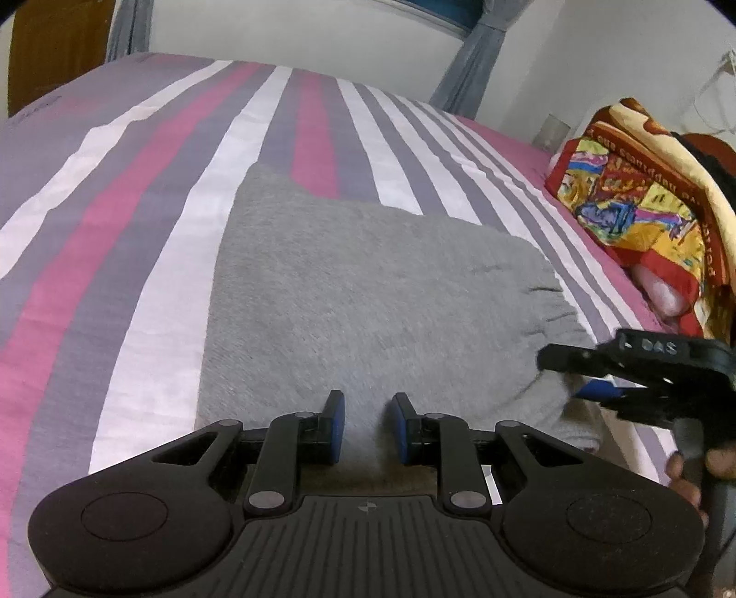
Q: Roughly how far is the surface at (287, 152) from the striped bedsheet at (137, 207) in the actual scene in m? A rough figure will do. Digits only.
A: 0.22
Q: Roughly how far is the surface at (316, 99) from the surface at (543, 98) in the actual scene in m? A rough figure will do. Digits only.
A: 1.71
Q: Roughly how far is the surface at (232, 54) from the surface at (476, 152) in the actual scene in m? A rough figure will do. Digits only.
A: 1.49
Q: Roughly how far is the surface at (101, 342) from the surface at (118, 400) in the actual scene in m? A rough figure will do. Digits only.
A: 0.04
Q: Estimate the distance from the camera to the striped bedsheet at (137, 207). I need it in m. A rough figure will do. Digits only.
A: 0.24
